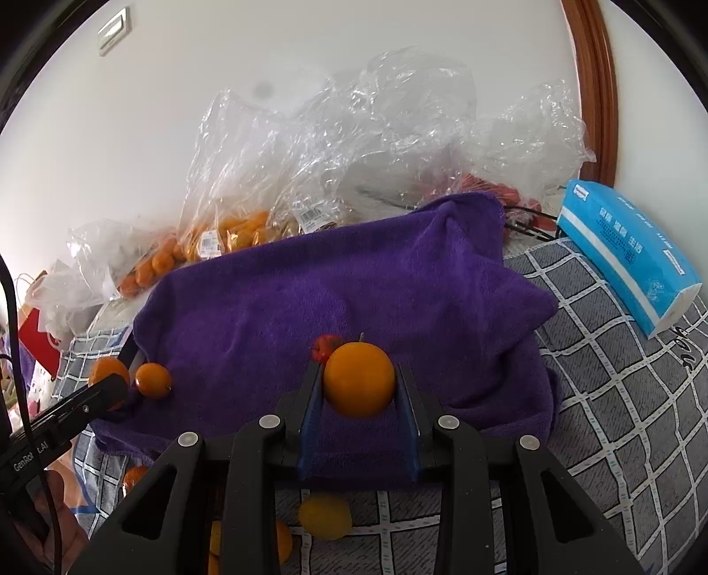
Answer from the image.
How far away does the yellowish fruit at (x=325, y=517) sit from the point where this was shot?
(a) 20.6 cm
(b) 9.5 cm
b
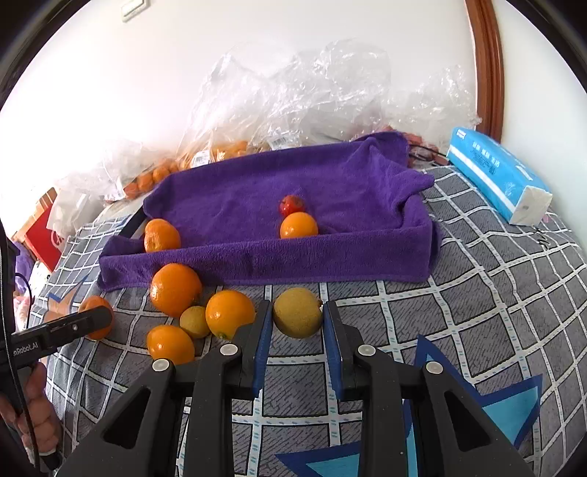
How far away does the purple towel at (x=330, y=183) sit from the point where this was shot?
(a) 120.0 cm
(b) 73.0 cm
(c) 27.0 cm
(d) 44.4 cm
c
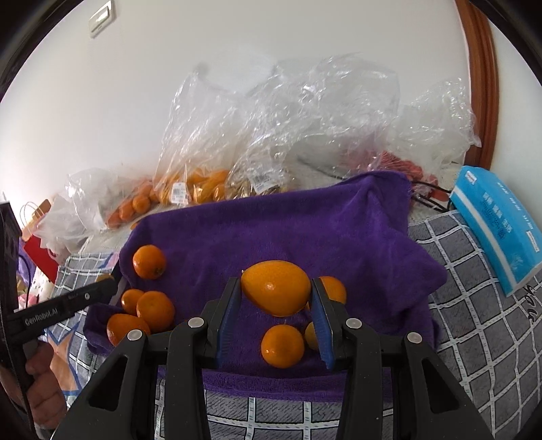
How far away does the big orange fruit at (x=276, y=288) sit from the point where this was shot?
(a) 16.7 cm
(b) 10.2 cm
b
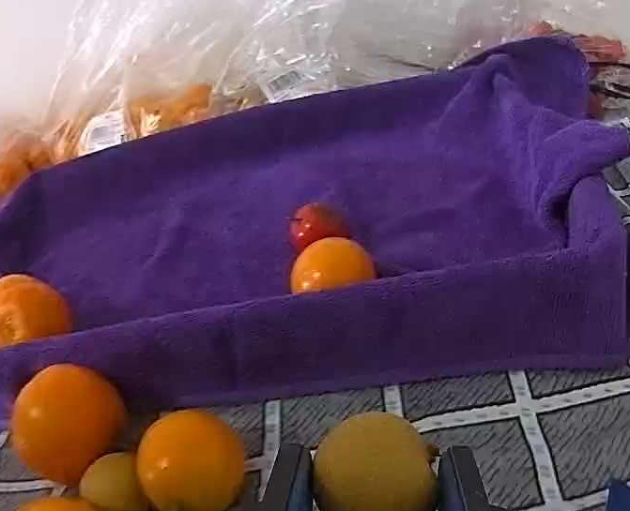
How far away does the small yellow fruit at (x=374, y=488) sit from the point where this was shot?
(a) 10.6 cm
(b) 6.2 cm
a
